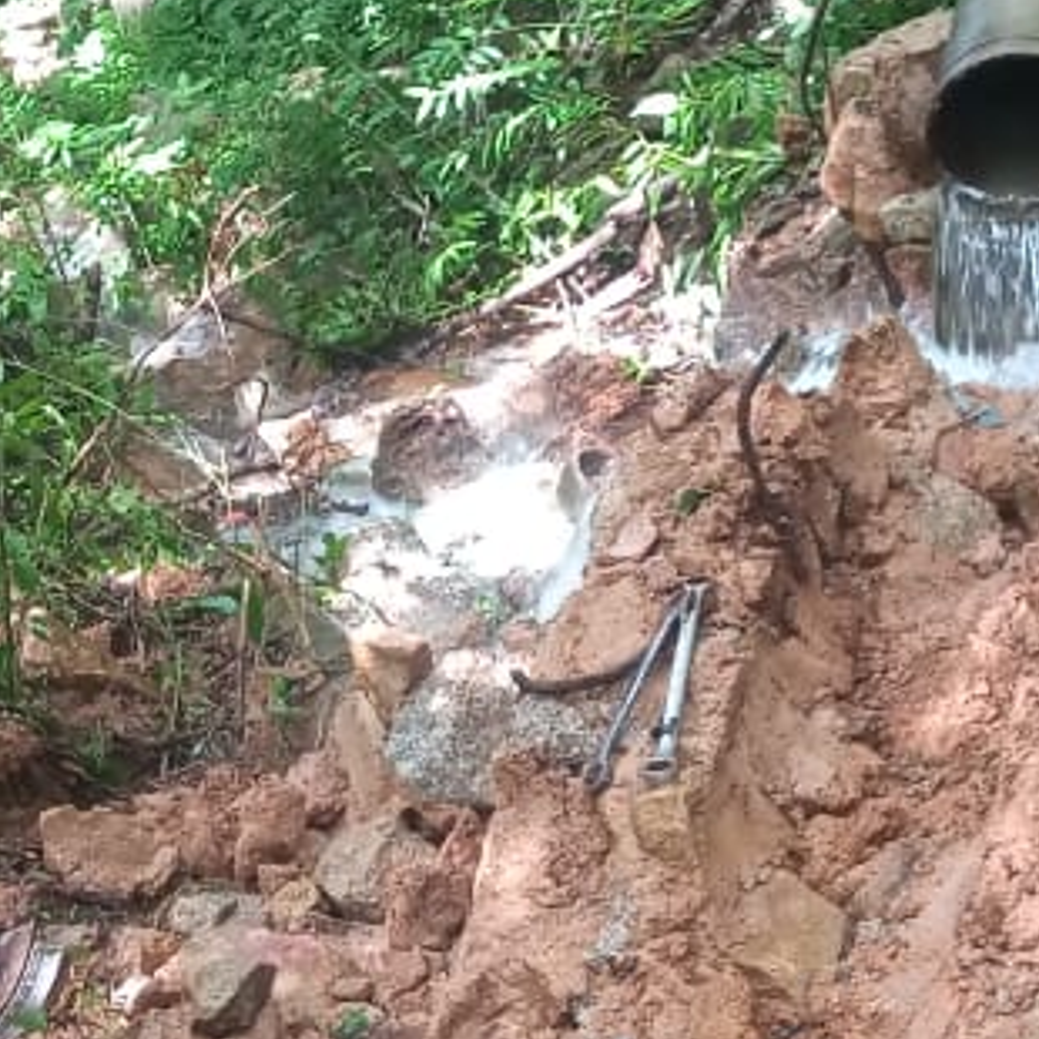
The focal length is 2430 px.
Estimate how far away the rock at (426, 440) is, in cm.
523.4
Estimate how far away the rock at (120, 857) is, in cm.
412.9
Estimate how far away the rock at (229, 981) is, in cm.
369.3
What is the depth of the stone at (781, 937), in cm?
335.2
